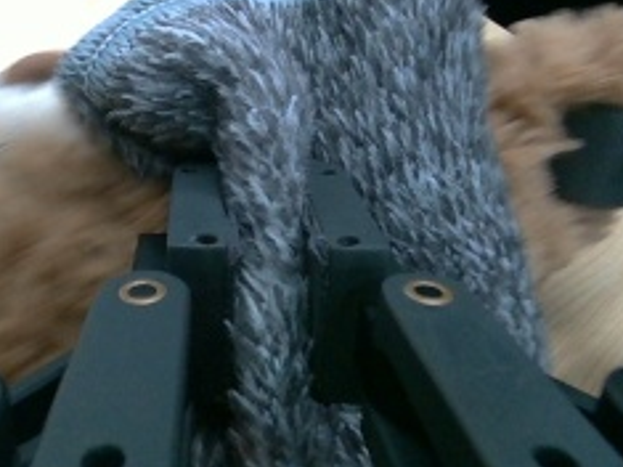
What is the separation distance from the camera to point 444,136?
119 millimetres

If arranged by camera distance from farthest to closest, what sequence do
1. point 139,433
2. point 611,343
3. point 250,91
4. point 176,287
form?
point 611,343 → point 250,91 → point 176,287 → point 139,433

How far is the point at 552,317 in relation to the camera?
0.288 m

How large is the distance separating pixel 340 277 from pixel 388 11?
2.23 inches

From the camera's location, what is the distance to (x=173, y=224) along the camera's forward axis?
85mm

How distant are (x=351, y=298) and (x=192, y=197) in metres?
0.030

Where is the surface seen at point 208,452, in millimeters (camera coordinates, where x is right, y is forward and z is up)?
(-16, 86, -33)

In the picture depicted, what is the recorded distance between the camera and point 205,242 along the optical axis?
8.4 cm

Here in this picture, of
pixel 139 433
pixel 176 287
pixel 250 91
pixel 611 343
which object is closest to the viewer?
pixel 139 433

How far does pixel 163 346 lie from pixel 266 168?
1.53 inches

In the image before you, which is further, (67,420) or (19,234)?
(19,234)

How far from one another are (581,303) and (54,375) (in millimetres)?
280

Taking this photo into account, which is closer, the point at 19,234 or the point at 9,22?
the point at 19,234

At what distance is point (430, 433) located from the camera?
63mm

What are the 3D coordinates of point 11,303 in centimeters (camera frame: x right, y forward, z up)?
(-5.4, 9.8, -1.3)

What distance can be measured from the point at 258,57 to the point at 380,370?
5.5cm

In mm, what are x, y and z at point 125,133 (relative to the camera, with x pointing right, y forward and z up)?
(-35, 103, 19)

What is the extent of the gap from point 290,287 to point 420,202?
0.041 metres

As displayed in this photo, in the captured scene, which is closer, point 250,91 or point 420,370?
point 420,370

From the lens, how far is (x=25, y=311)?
9.8 centimetres

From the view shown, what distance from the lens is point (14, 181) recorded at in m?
0.101

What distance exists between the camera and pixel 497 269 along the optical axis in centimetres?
12.2

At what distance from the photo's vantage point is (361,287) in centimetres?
8.5
